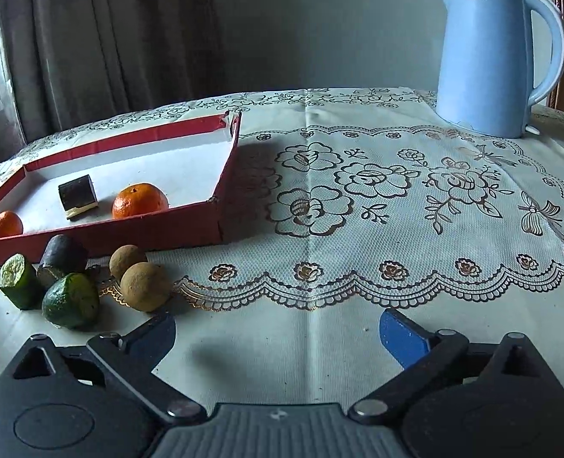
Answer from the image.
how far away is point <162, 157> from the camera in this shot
34.1 cm.
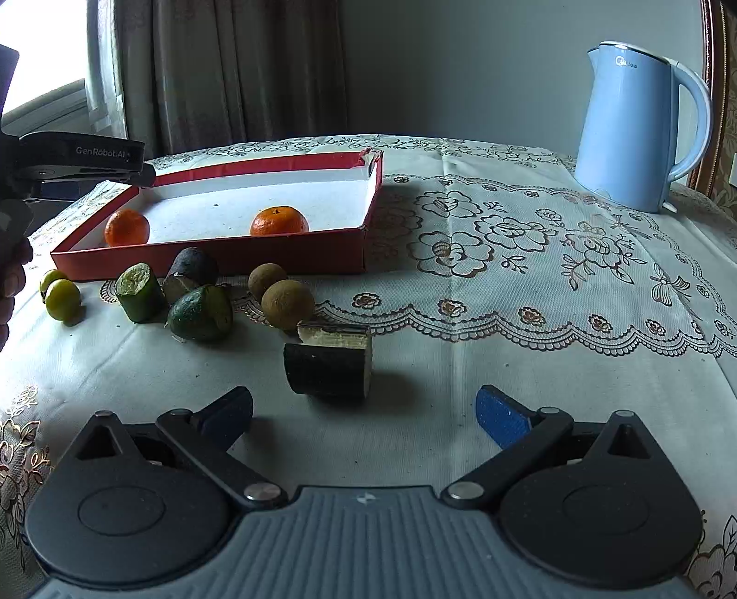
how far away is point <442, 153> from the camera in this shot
49.0 cm.
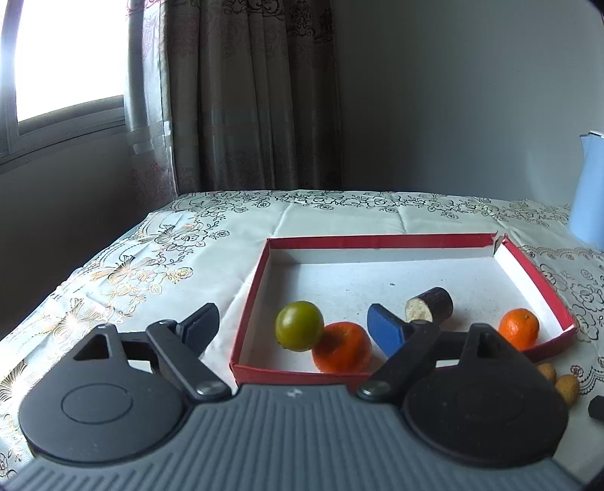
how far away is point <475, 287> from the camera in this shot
26.9 cm.
